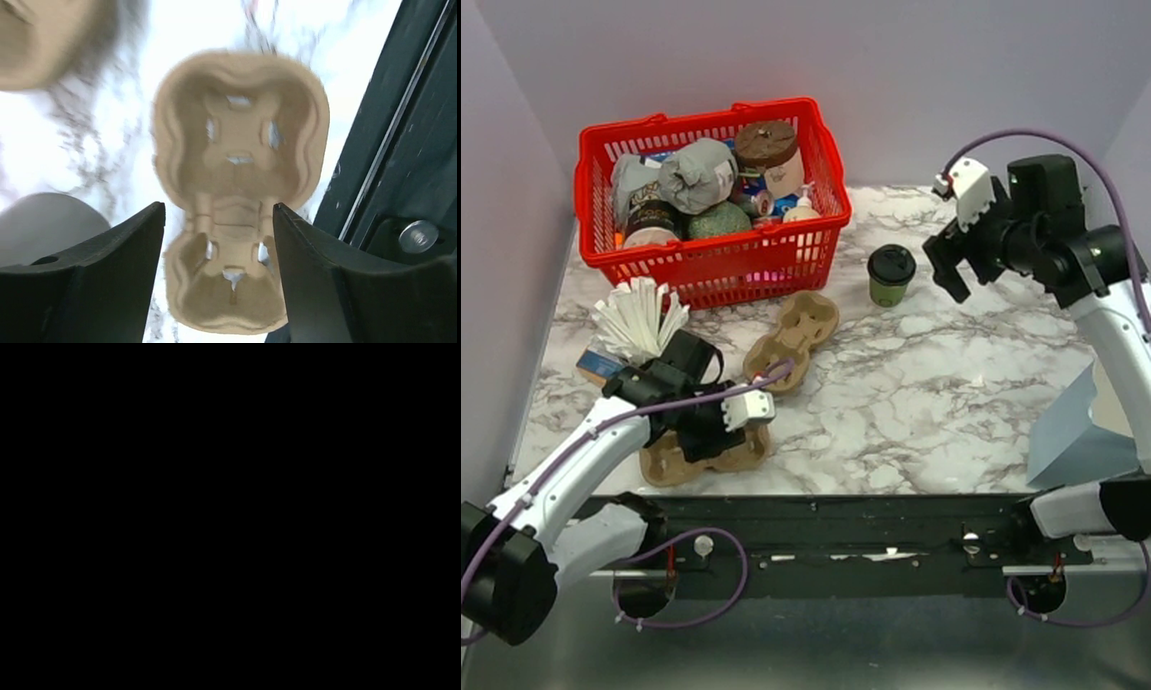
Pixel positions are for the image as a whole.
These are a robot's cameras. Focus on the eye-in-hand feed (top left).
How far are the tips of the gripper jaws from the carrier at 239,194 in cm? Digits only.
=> 4.4
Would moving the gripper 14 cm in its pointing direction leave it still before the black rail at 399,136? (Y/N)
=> N
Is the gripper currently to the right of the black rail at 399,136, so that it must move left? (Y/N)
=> N
